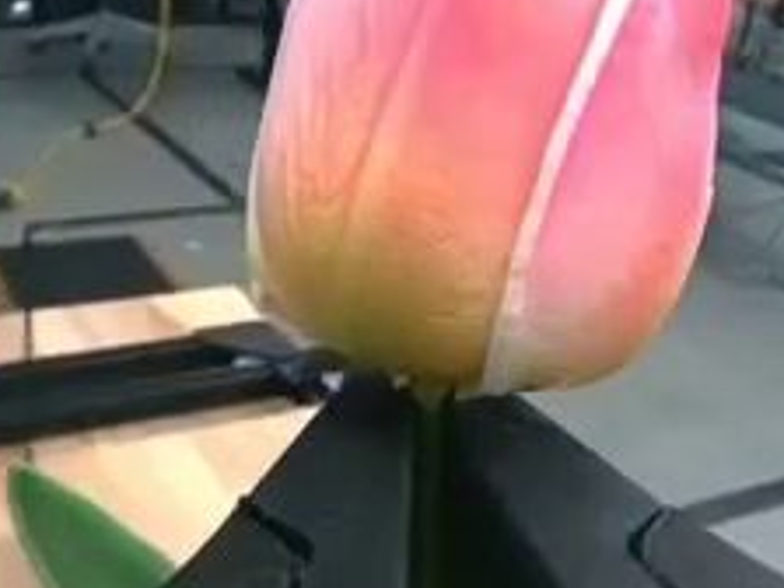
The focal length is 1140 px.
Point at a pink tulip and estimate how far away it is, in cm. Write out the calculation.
Pixel: (488, 138)
Edge pixels: (287, 29), (714, 126)
Apparent size = √((714 − 287)² + (126 − 29)²) = 438 px
Real size ≈ 3.8 cm
Distance from the camera = focal length × real size / apparent size = 1140 × 3.8 / 438 = 9.9 cm
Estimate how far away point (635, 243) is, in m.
0.10
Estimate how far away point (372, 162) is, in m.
0.09
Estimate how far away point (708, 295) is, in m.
3.12
